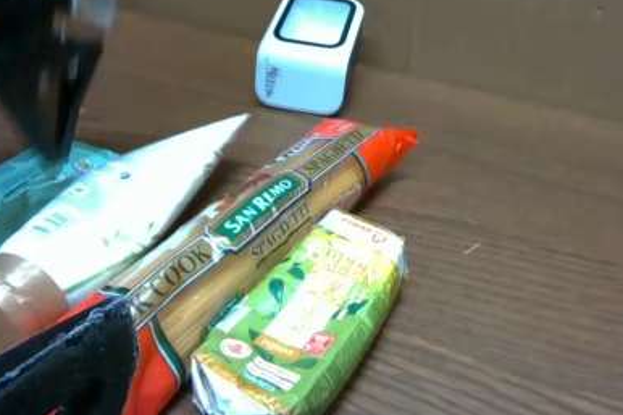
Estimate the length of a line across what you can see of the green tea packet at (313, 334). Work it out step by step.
True size: about 6.7 cm
Edges: (251, 290), (355, 365)
Apparent size = sqrt((355 - 251)^2 + (365 - 290)^2) = 128 px
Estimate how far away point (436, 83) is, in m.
0.621
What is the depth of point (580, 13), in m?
0.551
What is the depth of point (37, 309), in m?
0.249
